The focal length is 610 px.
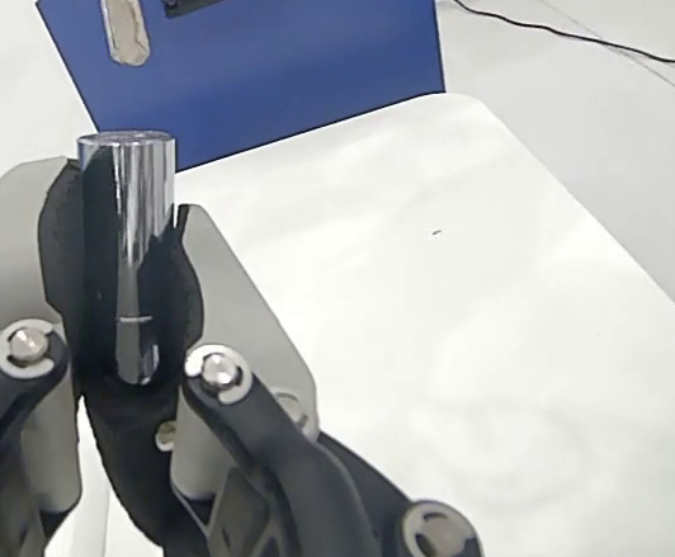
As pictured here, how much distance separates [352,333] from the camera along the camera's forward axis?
18.50 inches

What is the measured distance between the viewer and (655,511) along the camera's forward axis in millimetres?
361

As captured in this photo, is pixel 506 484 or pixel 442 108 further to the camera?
pixel 442 108

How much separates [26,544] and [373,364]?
373mm

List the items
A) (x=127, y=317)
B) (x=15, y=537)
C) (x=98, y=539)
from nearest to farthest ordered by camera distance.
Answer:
(x=15, y=537) → (x=127, y=317) → (x=98, y=539)

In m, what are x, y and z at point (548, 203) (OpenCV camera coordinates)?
(0.155, -0.059, 0.531)

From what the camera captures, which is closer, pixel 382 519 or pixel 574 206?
pixel 382 519

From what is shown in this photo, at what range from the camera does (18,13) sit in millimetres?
3427

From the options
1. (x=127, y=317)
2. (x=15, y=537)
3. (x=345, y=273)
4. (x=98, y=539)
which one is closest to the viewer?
(x=15, y=537)

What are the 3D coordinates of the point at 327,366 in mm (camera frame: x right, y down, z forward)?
(-7, 61, 453)

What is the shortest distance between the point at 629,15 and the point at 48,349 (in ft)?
7.053

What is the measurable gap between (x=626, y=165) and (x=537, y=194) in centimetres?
106.7

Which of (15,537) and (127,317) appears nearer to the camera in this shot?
(15,537)

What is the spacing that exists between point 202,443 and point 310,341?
385 millimetres

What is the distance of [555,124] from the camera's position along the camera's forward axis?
1.643 meters

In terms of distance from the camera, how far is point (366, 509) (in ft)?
0.286

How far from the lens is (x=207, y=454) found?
0.281ft

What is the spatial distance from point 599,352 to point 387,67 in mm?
406

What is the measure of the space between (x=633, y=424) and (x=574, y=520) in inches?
2.66

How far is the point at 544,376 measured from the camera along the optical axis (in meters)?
0.425

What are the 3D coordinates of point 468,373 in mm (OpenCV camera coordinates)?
(78, 59, 433)

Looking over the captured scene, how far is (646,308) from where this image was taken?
44.9 centimetres

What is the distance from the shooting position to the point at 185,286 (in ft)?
0.338
